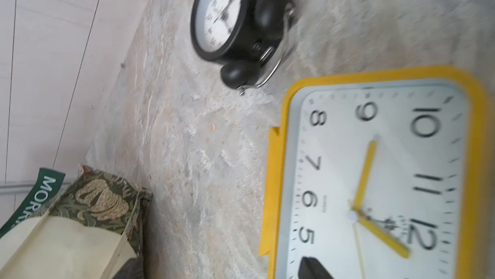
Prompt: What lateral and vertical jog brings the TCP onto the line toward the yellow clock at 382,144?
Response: Right by 0.099 m, up by 0.004 m.

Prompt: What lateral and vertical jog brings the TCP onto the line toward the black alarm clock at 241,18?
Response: Right by 0.013 m, up by 0.064 m.

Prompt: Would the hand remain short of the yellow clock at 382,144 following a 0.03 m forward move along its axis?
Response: Yep.

